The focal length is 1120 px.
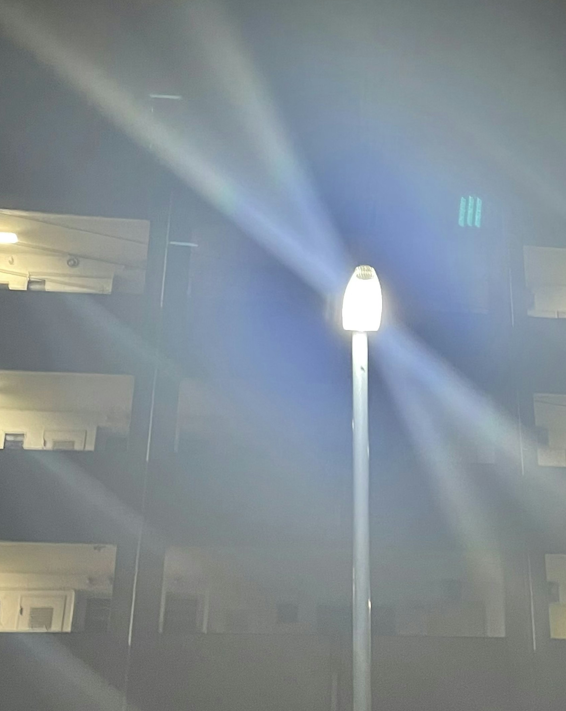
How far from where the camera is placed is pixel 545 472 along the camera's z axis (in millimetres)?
16643

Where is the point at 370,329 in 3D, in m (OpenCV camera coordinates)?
(0.63, -0.20, 8.08)

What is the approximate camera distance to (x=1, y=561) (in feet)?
55.8

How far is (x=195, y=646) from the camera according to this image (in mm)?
15287

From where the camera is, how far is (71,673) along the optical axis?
49.7ft

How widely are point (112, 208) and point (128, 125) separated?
1.61 meters

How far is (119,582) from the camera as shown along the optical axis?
15.8 m

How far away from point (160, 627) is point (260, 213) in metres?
6.46

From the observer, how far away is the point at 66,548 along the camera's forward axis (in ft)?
54.1

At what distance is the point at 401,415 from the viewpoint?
16916mm

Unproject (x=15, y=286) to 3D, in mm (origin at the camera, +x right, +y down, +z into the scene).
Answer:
(-4490, -1213, 19572)

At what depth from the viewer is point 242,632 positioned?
16395 millimetres

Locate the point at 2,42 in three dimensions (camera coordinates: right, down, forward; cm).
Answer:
(-350, -394, 1413)

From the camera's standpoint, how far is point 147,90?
15307 millimetres

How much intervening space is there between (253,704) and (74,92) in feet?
28.5

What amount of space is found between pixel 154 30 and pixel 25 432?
25.1ft

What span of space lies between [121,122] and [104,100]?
2.93ft
